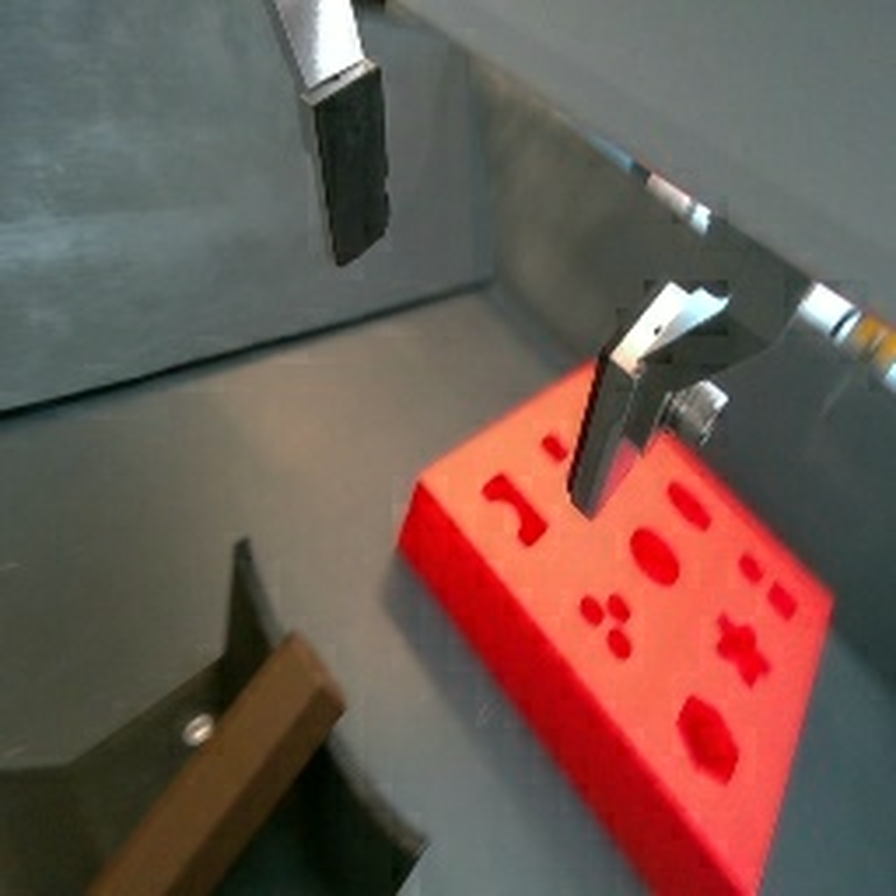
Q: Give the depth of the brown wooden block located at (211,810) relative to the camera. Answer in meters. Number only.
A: 0.186
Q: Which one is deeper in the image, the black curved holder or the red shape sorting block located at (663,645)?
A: red shape sorting block
